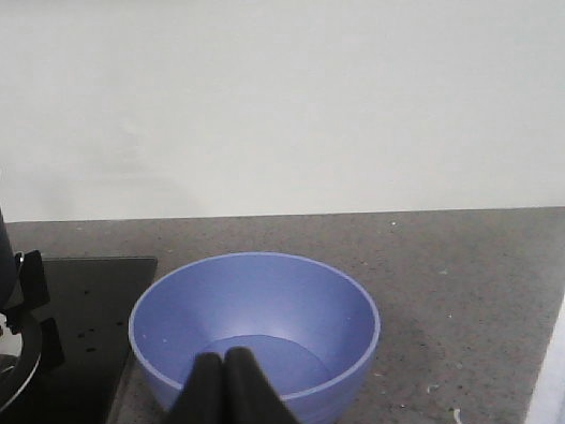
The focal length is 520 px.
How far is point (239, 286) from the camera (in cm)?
40.9
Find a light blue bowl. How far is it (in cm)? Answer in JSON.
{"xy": [306, 321], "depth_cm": 38.4}
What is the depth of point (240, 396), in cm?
9.1
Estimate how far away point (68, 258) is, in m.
0.533
